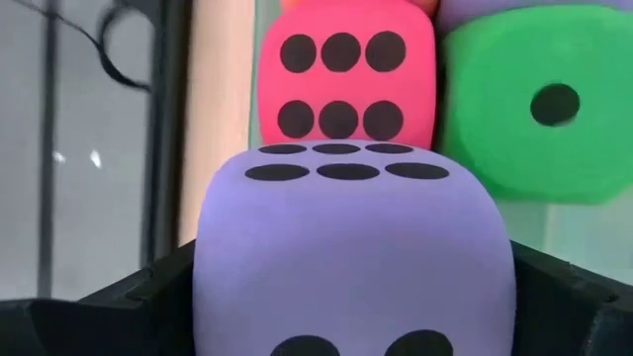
If the arm must approach the purple-blue die at x=352, y=266 from the side without crossing over the green die at x=537, y=133 in the image, should it come from the left or right?
Left
If a robot mixed up left and right and fetched what it thought was the right one of the green die at x=537, y=133 and the red die at x=346, y=73 in this image, which would it bring, the green die at x=537, y=133 or the red die at x=346, y=73?
The red die
After a quarter turn counterclockwise, is the purple die at x=451, y=14 above or below the red die at x=346, y=73?
Above
Scanning the picture right to left like Arabic text, which would you reach first, the purple die at x=451, y=14 or the purple-blue die at x=352, y=266?
The purple die
Is it correct to say that the purple-blue die at x=352, y=266 sits nearer to the camera than the green die at x=537, y=133?
Yes
